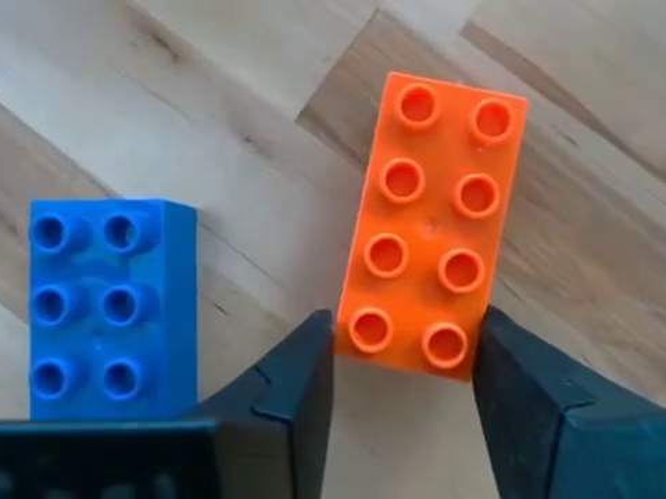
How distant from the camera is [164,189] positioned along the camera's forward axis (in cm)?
12.4

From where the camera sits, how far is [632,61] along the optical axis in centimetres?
11.2

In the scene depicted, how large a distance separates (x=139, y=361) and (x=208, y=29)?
88 millimetres

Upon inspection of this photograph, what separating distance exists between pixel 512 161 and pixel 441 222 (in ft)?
0.064

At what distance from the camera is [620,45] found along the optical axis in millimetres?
112

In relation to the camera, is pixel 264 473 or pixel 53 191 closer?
pixel 264 473

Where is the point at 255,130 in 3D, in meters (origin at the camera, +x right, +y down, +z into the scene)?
(-0.020, -0.032, 0.122)

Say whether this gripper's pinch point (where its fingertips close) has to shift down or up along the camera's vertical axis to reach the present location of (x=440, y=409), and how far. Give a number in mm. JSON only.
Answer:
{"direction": "down", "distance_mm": 23}

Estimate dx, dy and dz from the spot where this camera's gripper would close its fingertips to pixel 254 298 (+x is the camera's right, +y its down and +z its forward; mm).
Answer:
(-37, -6, 13)

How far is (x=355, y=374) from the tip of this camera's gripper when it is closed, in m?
0.020

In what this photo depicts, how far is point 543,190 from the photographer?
11.4 centimetres

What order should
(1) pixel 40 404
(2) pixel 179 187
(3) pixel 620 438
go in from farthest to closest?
(2) pixel 179 187 > (1) pixel 40 404 > (3) pixel 620 438

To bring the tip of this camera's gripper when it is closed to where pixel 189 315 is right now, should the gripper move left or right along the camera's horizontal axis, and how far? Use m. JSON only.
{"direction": "left", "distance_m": 0.053}

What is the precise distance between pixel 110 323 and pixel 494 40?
116mm

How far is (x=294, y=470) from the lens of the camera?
6.6 cm

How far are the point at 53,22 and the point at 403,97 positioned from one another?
4.08 inches

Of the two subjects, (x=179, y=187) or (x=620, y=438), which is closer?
(x=620, y=438)

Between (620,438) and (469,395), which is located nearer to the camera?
(620,438)

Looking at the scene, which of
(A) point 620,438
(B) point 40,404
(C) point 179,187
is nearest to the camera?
(A) point 620,438

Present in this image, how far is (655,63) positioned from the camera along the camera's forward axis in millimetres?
111

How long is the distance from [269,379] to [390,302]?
0.113 ft

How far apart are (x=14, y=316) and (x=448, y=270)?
118 millimetres

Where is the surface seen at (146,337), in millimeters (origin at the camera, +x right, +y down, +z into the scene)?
(-42, 20, 103)

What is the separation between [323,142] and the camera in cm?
12.0

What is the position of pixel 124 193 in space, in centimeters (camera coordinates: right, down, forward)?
(-5.7, -1.5, 12.5)

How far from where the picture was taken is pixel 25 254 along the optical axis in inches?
5.04

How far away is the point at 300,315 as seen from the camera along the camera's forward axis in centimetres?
12.0
